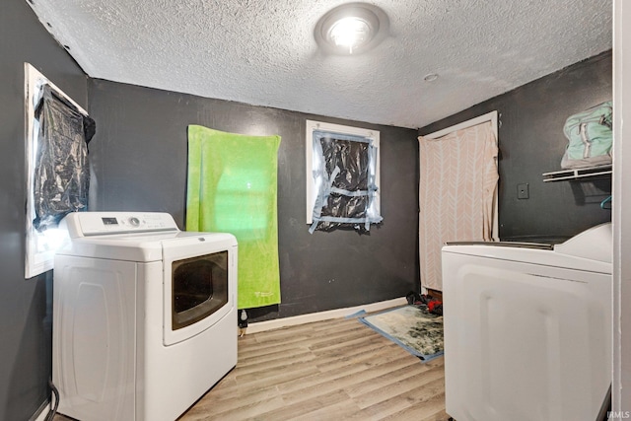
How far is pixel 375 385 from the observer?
1.51 m

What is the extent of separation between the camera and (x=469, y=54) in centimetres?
160

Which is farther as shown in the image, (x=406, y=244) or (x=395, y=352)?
(x=406, y=244)

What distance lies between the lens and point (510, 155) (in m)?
2.11

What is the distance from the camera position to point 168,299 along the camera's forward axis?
1.19 metres

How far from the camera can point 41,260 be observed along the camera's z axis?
1241 millimetres

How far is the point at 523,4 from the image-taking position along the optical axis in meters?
1.21

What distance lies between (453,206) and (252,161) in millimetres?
2074

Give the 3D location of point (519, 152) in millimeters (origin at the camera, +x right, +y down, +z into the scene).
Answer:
(1716, -490, 2041)

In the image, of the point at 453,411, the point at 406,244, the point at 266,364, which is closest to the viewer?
the point at 453,411

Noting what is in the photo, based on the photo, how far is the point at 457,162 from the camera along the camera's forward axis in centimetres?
249

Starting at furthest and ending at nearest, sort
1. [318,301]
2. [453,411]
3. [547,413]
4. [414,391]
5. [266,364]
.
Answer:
[318,301] → [266,364] → [414,391] → [453,411] → [547,413]

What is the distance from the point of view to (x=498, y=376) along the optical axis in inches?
39.4

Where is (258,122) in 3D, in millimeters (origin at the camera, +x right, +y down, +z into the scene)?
(-542, -839, 2314)

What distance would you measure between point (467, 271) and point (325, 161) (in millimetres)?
1710

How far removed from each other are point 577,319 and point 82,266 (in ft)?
6.84

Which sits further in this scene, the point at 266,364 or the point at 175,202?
the point at 175,202

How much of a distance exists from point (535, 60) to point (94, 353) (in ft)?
10.4

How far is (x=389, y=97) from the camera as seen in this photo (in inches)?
85.7

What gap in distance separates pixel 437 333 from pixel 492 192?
135 cm

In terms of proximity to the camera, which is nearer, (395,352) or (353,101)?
(395,352)

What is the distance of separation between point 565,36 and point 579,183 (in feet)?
3.11

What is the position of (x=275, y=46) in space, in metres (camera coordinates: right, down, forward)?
(-0.25, -1.03, 1.52)
